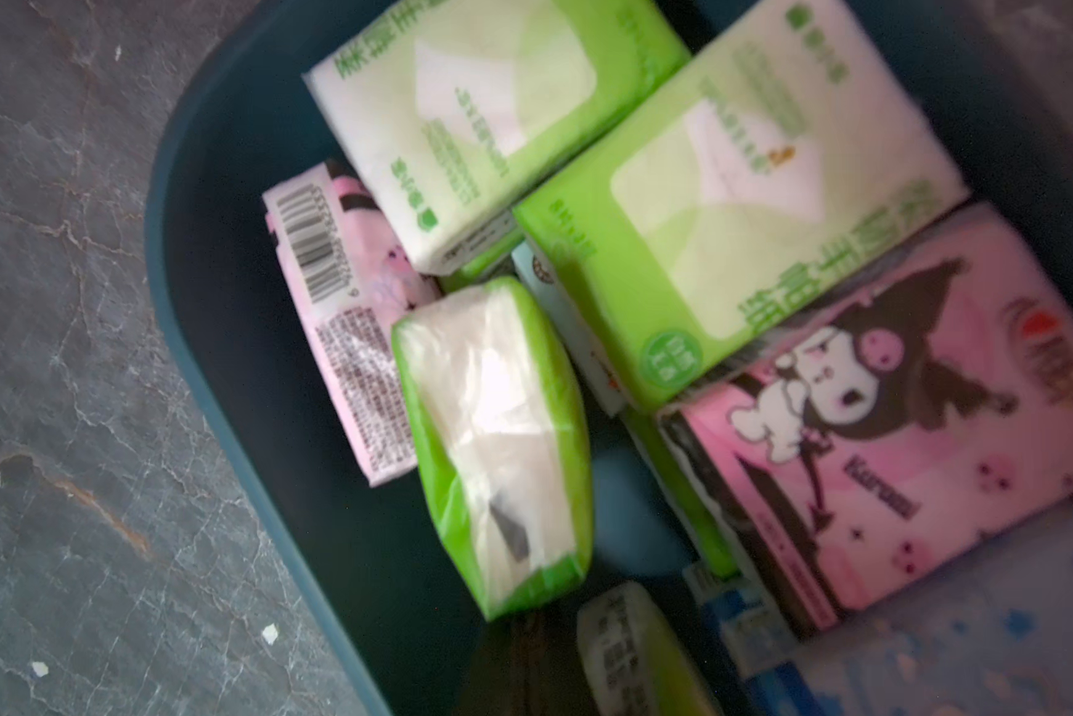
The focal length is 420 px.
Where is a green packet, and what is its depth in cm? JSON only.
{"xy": [778, 166], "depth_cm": 8.2}
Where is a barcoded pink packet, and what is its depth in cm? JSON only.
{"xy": [354, 284], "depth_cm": 9.9}
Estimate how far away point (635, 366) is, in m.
0.089
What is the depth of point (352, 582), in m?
0.095
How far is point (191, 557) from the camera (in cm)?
17.2
